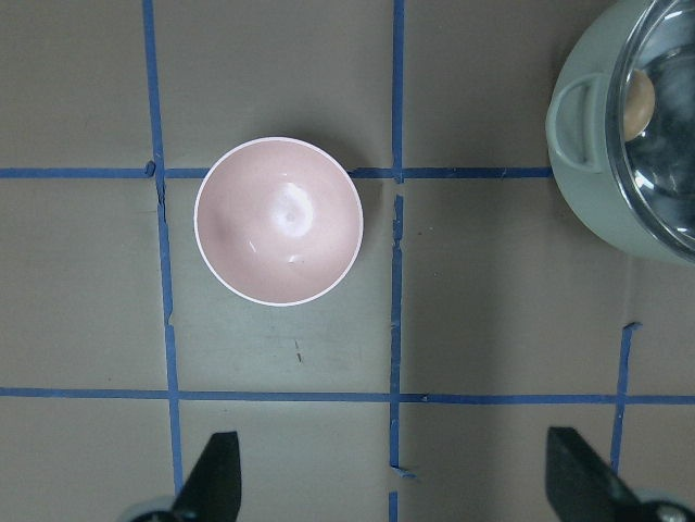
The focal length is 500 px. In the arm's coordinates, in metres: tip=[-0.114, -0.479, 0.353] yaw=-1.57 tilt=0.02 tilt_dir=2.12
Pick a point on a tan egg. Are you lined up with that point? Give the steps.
Tan egg: pixel (641, 102)
Going straight down, the gripper lands at: (372, 274)
Gap right in the picture ≈ 0.219 m
Gap up in the picture ≈ 0.151 m
Picture right, in the arm's axes = (cos(yaw), sin(yaw)) = (cos(-1.57), sin(-1.57)) = (0.001, -1.000)
Picture up, in the arm's axes = (-sin(yaw), cos(yaw)) = (1.000, 0.001)
Move = gap right × picture right + gap up × picture up = 0.219 × (0.001, -1.000) + 0.151 × (1.000, 0.001) = (0.151, -0.219) m
Goal = tip + move = (-0.114, -0.479) + (0.151, -0.219) = (0.037, -0.698) m
Distance to move = √(0.151² + (-0.219)²) = 0.266 m
Lined up (within 0.02 m)? 0.266 ≥ 0.02, so no
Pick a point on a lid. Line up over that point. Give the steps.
Lid: pixel (649, 127)
Going straight down, the gripper lands at: (372, 274)
Gap right in the picture ≈ 0.243 m
Gap up in the picture ≈ 0.135 m
Picture right, in the arm's axes = (cos(yaw), sin(yaw)) = (cos(-1.57), sin(-1.57)) = (0.001, -1.000)
Picture up, in the arm's axes = (-sin(yaw), cos(yaw)) = (1.000, 0.001)
Move = gap right × picture right + gap up × picture up = 0.243 × (0.001, -1.000) + 0.135 × (1.000, 0.001) = (0.135, -0.243) m
Goal = tip + move = (-0.114, -0.479) + (0.135, -0.243) = (0.021, -0.722) m
Distance to move = √(0.135² + (-0.243)²) = 0.278 m
Already lined up (within 0.02 m)? 0.278 ≥ 0.02, so no
